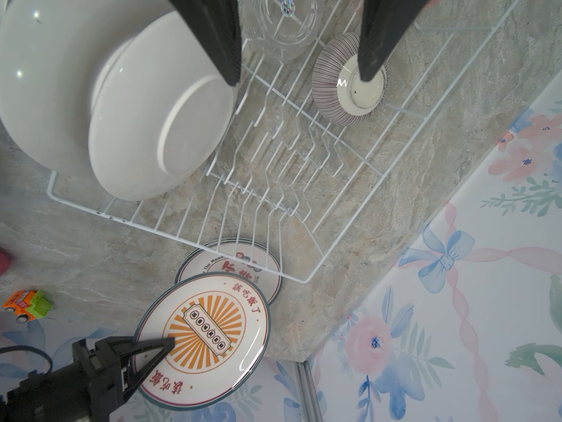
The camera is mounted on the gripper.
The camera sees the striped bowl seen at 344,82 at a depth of 29cm.
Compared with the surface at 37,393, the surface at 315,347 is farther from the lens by 40cm.
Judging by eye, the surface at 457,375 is 41cm from the camera.
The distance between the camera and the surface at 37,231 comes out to 40cm.
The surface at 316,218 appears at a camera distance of 47cm.
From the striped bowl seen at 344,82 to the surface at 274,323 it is 52cm.
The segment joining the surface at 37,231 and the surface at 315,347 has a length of 64cm.
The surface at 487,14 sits 34cm from the camera.
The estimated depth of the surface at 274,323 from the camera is 60cm.
